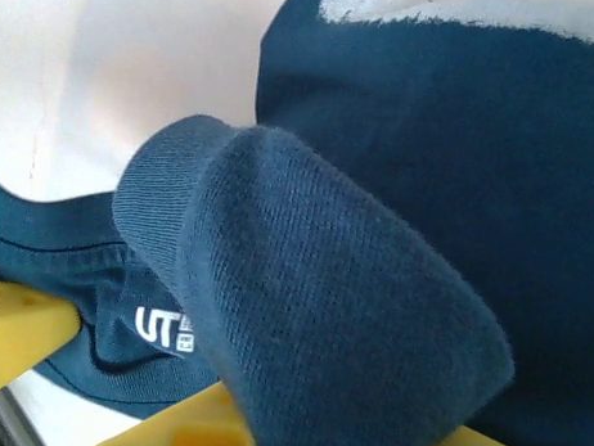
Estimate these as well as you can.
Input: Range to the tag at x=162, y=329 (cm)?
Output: 15.8
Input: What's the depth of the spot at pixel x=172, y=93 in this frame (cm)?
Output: 31.2
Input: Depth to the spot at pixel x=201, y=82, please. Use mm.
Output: 294
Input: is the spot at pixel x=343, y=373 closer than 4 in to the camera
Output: Yes.
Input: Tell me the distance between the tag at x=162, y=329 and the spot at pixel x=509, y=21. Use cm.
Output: 15.9
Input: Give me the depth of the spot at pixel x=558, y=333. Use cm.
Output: 15.6
